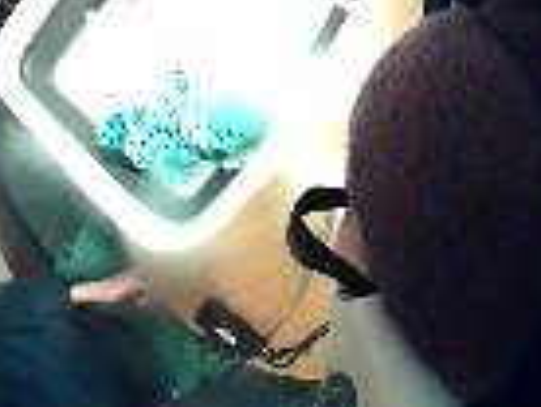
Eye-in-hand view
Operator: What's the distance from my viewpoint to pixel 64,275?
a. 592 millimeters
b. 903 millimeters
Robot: a
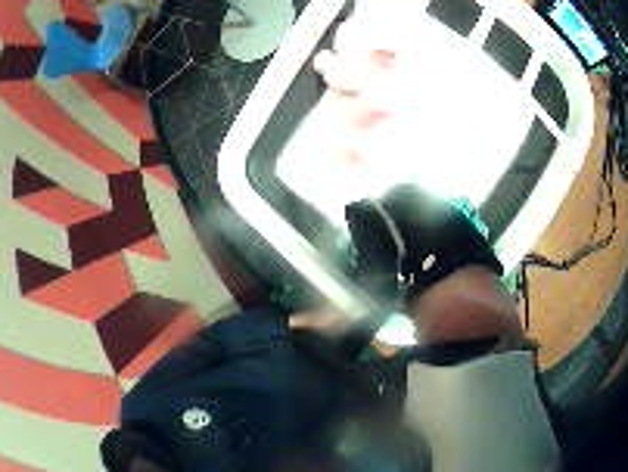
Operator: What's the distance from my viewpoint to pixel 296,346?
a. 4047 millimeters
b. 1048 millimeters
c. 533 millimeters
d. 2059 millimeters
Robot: c
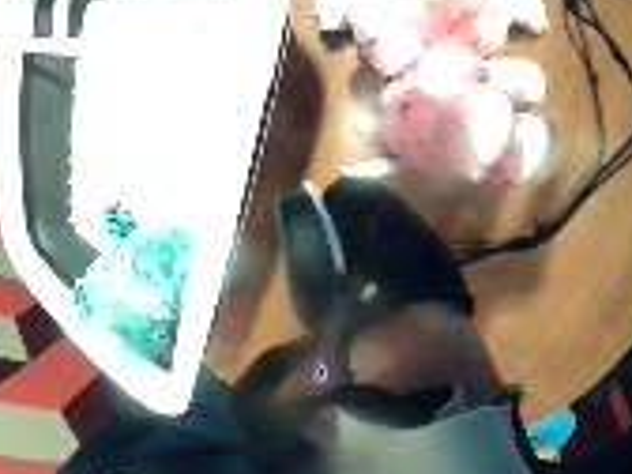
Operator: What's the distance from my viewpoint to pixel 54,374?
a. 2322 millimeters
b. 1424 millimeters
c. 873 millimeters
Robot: c
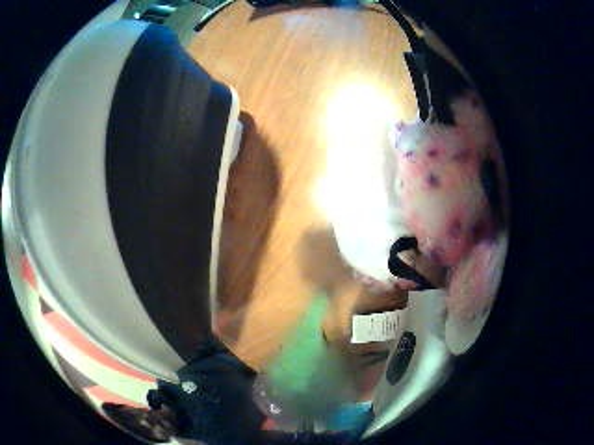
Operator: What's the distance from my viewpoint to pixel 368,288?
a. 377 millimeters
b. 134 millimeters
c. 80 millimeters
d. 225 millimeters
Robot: c
